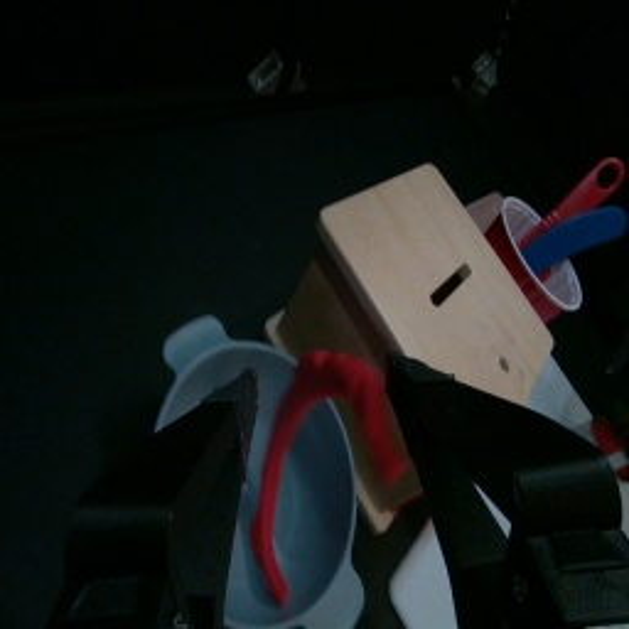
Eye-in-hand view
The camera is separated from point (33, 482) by 0.244 metres.
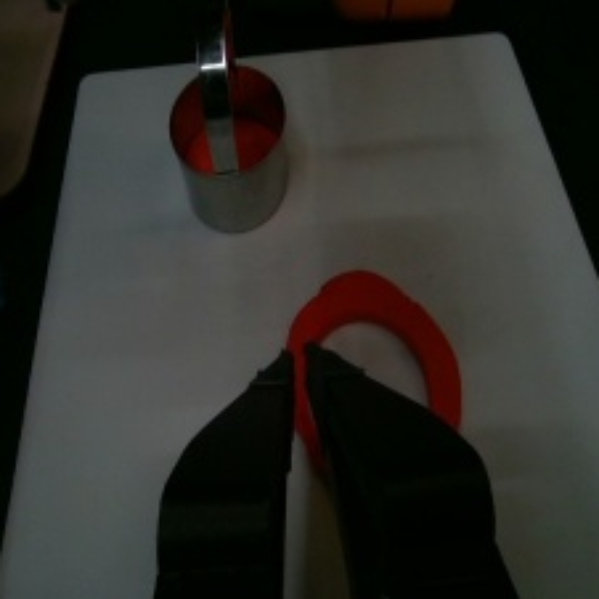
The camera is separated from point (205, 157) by 0.211 metres.
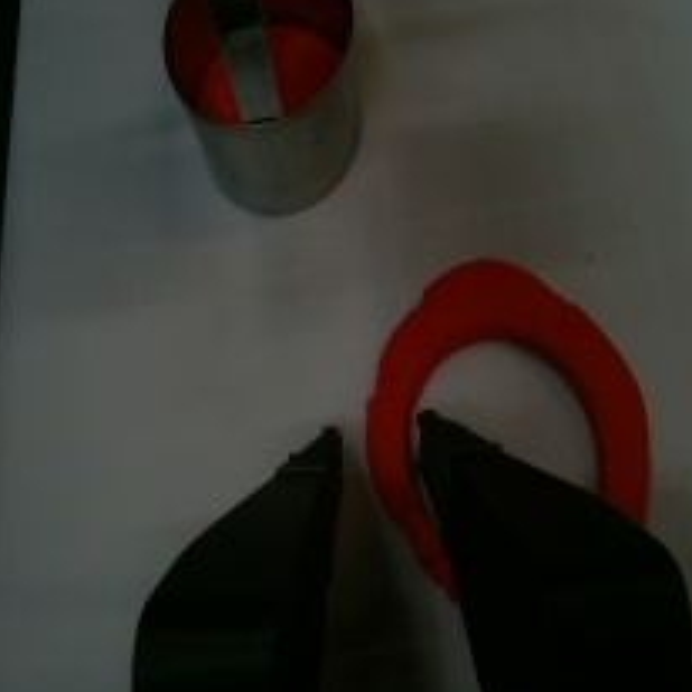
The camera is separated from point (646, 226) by 0.164 metres.
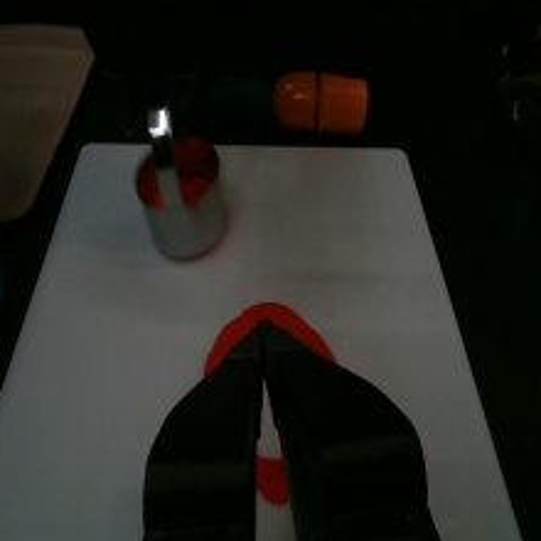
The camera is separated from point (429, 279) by 0.263 metres.
